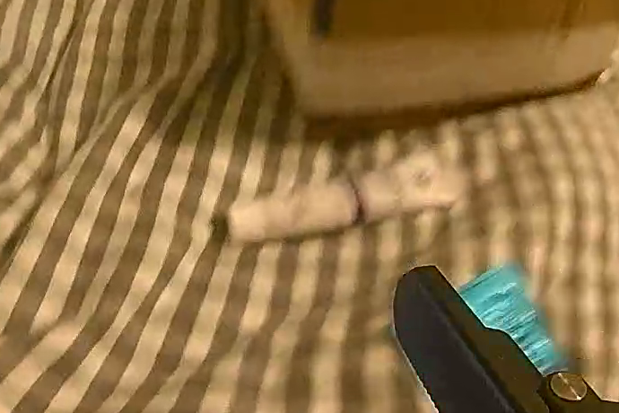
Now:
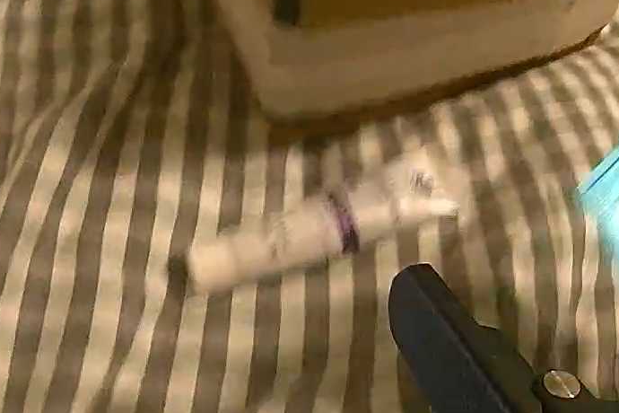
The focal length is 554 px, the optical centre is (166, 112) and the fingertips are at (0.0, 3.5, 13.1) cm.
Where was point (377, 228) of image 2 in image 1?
[385, 209]
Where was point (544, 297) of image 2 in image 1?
[518, 271]
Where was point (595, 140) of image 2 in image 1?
[577, 159]
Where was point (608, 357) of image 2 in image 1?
[578, 329]
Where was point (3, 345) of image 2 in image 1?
[74, 254]
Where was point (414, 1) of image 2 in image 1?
[425, 26]
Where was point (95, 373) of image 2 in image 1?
[145, 284]
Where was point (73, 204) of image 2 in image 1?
[142, 161]
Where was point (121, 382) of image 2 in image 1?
[163, 297]
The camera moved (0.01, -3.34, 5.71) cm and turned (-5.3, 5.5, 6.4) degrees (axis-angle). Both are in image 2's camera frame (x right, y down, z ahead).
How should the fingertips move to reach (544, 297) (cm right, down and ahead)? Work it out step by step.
In image 1: (518, 271)
Lens distortion: too large to triangulate
Depth ≈ 15.6 cm
Right of the camera ≈ 13.5 cm
Down from the camera ≈ 6.6 cm
From the fingertips = (right, down, depth) - fingertips = (13.5, 6.6, 15.6) - (0.0, 3.5, 13.1) = (13.5, 3.1, 2.5) cm
Would the fingertips close on that exact spot? no
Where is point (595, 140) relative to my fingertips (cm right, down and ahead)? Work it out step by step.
In image 1: (577, 159)
Lens distortion: large, but it mostly cancels out here
With the camera's turn undone = (577, 159) rotated by (5.3, -5.5, -6.4) degrees = (500, 66)
Disparity in x = 500 - 595 = -95 px
Pixels from centre = 500 - 166 = 334 px
Depth = (focal length * move right - pixels from centre * move ahead) / disparity = (554 * 0.01 - 334 * 5.71) / (-95) = (5.54 - 1907.14) / (-95) = -1901.6 / (-95) = 20.0 cm
Right of the camera ≈ 19.9 cm
Down from the camera ≈ 1.3 cm
From the fingertips = (right, down, depth) - fingertips = (19.9, 1.3, 20.0) - (0.0, 3.5, 13.1) = (19.9, -2.2, 6.9) cm
Would the fingertips close on that exact spot? no
